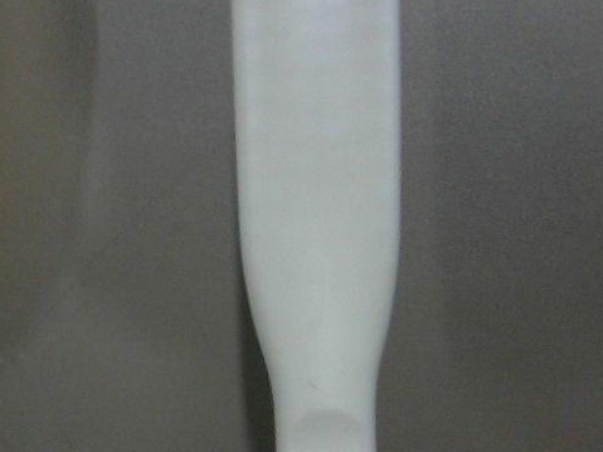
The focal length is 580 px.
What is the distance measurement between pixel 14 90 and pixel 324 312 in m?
0.196

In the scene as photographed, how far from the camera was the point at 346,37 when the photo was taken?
11.5 cm

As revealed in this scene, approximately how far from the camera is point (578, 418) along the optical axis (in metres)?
0.227

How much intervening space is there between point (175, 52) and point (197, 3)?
2.1cm

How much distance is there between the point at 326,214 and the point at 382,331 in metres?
0.028

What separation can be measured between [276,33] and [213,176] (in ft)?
0.422

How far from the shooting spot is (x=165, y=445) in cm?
24.3

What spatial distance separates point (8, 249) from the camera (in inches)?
9.76

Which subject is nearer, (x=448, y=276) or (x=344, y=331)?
(x=344, y=331)

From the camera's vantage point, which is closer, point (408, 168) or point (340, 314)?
point (340, 314)

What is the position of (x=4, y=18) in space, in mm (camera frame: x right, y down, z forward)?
(-127, -89, 246)

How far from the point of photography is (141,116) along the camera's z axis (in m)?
0.241

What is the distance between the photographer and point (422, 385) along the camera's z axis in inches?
9.14

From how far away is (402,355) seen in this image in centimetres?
23.3

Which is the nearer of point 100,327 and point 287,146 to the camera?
point 287,146

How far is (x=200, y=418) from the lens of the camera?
0.241 meters

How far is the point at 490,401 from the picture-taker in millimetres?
230

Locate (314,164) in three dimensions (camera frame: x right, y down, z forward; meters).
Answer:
(0.002, -0.012, 0.116)

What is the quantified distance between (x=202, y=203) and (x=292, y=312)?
0.130 m

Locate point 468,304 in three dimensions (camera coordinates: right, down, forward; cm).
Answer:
(6.5, 3.1, 23.0)
